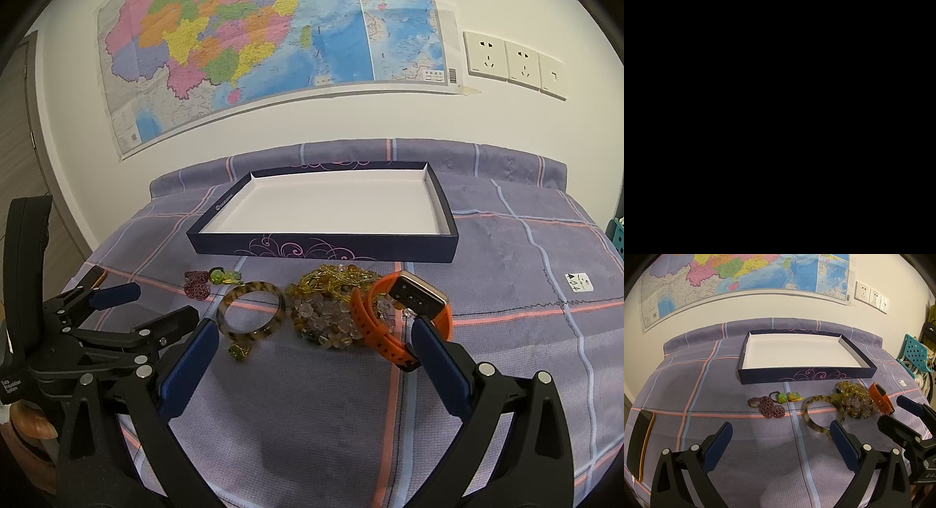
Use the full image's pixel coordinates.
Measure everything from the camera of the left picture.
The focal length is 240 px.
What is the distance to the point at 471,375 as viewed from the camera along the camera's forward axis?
62mm

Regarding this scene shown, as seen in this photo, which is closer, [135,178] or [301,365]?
[301,365]

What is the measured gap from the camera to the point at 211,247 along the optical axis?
26.9cm

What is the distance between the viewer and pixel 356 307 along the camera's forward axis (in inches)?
5.63

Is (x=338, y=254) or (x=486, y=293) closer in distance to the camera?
(x=486, y=293)

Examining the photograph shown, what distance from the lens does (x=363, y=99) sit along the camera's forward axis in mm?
363

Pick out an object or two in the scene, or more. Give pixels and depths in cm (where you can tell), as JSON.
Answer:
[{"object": "orange-strapped watch", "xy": [406, 317], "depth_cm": 16.7}, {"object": "mottled tortoiseshell bangle", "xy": [251, 314]}]

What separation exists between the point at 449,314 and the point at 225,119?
1.746 ft

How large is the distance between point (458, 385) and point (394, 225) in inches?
8.40

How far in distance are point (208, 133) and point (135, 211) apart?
0.51 m

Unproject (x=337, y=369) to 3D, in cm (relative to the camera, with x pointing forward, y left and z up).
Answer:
(14.6, -1.5, -7.9)

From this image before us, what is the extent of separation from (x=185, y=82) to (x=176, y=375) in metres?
0.59

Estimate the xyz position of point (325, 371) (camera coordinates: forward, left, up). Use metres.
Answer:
(0.147, -0.008, -0.080)

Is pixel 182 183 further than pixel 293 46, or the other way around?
pixel 182 183

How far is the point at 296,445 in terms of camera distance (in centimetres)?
10.7

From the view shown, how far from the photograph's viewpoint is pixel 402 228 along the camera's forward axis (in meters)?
0.25

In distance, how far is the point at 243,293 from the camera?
0.714 feet

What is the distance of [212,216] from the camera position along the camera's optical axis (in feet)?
1.04
